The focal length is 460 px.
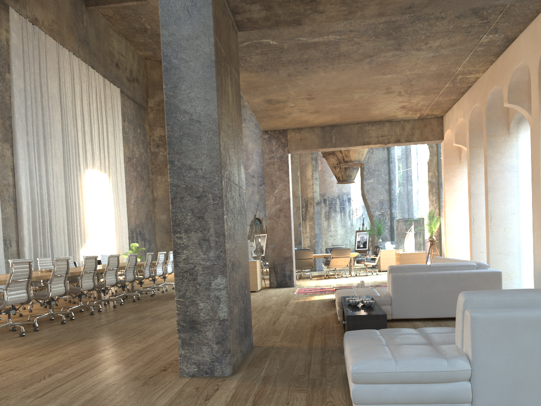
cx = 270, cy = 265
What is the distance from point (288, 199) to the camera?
11353mm

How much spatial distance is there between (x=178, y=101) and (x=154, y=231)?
22696mm

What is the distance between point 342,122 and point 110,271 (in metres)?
6.21

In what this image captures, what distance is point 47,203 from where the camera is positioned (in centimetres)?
1568

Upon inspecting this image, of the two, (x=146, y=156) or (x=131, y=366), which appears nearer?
(x=131, y=366)

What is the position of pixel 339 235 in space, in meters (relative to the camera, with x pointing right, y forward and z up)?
(3.68, 24.57, 1.60)

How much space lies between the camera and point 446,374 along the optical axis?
2660 millimetres

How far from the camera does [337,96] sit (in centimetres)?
893

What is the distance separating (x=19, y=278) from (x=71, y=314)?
4.48 ft

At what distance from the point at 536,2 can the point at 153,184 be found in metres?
22.4

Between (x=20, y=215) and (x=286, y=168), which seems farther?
(x=20, y=215)

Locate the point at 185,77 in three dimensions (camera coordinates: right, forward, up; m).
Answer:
(-0.68, 3.73, 1.51)

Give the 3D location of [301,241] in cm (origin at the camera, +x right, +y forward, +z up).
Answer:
(124, 1831, 94)

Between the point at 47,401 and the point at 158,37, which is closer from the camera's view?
the point at 47,401

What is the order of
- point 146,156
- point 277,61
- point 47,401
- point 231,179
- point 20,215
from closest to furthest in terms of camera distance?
point 47,401 → point 231,179 → point 277,61 → point 20,215 → point 146,156

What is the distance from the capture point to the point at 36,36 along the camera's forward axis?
50.5ft

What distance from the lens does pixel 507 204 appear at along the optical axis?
807 centimetres

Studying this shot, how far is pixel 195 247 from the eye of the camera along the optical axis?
3.79 meters

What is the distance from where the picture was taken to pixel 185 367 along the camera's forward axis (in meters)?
3.85

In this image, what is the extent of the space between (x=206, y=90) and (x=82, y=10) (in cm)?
1895

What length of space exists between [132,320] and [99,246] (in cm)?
1290

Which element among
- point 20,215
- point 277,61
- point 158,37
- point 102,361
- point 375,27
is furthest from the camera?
point 158,37

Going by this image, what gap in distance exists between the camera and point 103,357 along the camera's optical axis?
15.5 feet
